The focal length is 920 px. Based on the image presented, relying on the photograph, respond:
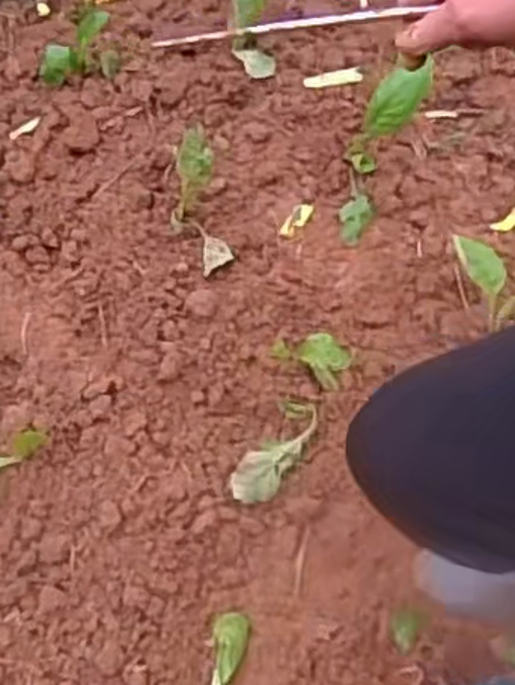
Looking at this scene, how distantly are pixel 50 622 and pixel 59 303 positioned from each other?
39.6 cm

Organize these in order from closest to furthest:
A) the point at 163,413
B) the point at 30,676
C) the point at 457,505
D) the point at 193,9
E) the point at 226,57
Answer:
the point at 457,505
the point at 30,676
the point at 163,413
the point at 226,57
the point at 193,9

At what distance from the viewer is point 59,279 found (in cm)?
120.3

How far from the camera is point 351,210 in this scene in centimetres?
128.6

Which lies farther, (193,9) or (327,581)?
(193,9)

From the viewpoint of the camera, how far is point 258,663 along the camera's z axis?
1037mm

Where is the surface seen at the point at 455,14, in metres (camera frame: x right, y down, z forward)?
(0.101, -0.168, 0.469)

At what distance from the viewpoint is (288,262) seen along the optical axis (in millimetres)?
1242

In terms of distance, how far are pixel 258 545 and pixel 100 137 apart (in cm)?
62.1

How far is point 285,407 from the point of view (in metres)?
1.13

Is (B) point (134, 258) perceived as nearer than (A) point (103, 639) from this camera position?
No

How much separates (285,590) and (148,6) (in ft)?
3.33

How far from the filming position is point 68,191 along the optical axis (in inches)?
49.42

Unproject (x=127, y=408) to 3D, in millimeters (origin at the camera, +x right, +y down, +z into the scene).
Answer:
(-158, 79, 1105)

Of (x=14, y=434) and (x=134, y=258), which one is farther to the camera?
(x=134, y=258)

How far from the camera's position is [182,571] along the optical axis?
1.05 meters

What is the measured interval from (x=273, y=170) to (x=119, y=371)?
1.289 ft

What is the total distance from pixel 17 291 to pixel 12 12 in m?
0.74

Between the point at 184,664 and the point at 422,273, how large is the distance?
57.9 centimetres

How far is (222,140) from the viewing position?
1.33 meters

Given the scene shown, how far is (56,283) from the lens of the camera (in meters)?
1.20

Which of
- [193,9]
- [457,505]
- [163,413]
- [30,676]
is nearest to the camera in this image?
[457,505]

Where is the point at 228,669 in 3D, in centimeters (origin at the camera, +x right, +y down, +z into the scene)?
(-3.4, 34.2, 100.4)
